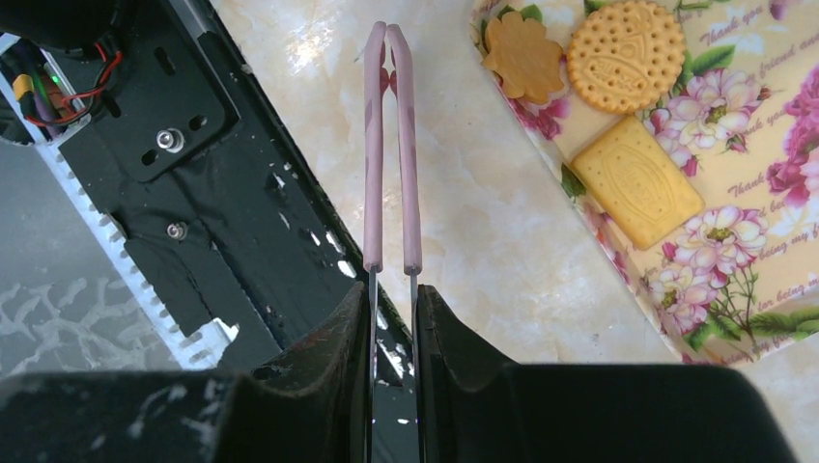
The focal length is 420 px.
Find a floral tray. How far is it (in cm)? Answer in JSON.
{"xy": [720, 284], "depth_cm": 20.2}
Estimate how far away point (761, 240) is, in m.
0.195
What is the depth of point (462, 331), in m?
0.099
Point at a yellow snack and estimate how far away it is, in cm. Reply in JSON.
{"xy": [524, 55], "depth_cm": 18.1}
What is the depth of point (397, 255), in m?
0.227
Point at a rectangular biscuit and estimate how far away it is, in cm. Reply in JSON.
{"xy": [627, 171], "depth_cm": 19.1}
